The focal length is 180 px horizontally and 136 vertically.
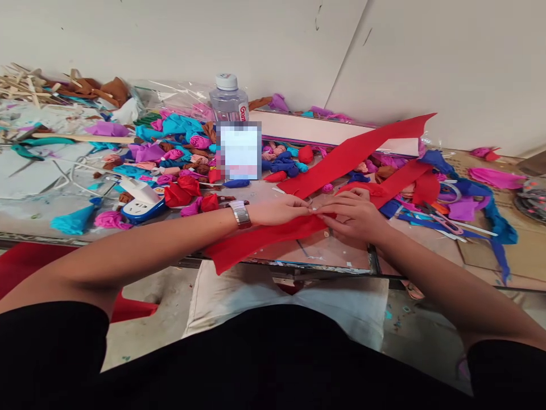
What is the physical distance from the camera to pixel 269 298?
472 mm

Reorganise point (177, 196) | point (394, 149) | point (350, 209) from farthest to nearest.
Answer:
point (394, 149), point (177, 196), point (350, 209)

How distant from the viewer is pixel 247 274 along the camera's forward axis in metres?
0.506

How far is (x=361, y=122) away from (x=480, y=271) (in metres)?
0.562

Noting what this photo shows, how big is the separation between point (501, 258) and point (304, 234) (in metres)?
0.451

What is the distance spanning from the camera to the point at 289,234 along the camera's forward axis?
1.003 feet

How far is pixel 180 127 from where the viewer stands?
464 millimetres

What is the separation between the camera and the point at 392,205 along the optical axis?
16.24 inches

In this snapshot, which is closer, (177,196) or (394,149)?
(177,196)

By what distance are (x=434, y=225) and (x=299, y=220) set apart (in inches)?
13.57

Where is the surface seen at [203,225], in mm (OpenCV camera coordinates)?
(-103, 40, 268)

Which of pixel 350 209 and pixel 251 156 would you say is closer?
pixel 350 209

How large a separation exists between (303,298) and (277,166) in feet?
1.592

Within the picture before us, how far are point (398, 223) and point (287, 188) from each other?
0.920ft

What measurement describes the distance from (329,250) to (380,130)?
419 mm

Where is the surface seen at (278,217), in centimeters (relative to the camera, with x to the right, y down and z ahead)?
(0.9, 2.7, 28.4)

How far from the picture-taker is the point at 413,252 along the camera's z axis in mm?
276

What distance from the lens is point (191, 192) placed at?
1.233ft

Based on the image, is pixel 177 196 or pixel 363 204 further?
pixel 177 196

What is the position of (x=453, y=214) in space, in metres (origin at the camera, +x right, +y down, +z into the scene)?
(0.432, 0.032, 0.409)

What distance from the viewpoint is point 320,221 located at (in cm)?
33.1

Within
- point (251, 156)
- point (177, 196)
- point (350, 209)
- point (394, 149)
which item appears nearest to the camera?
point (350, 209)

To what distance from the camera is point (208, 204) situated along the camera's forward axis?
355mm
